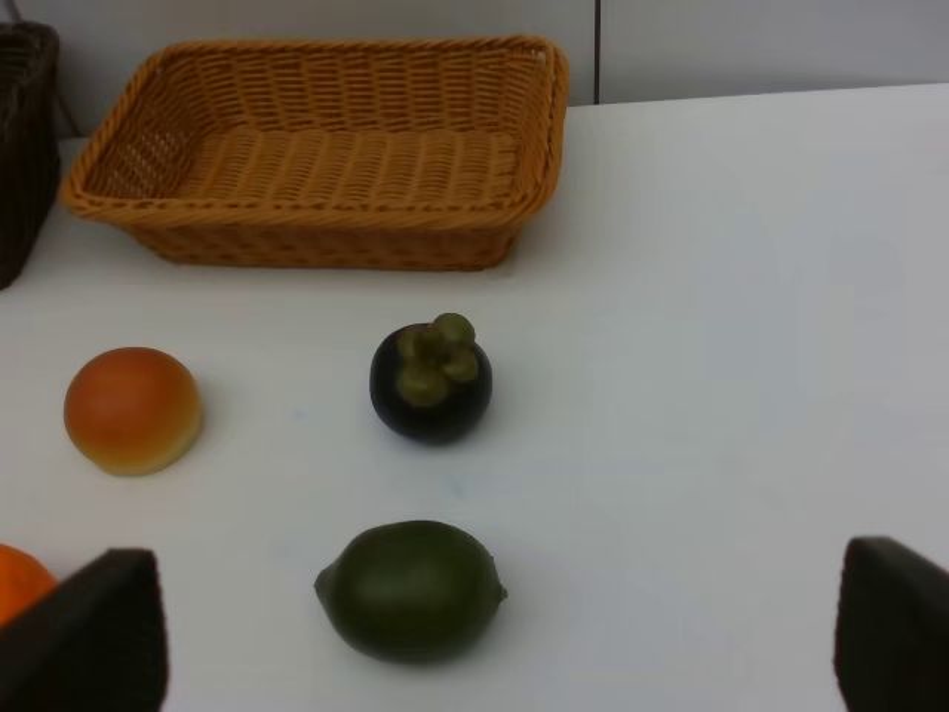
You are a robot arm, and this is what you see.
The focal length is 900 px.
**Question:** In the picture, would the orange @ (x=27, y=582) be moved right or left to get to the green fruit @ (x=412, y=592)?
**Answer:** right

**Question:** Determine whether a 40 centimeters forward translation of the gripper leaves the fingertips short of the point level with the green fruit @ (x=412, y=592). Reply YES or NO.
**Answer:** NO

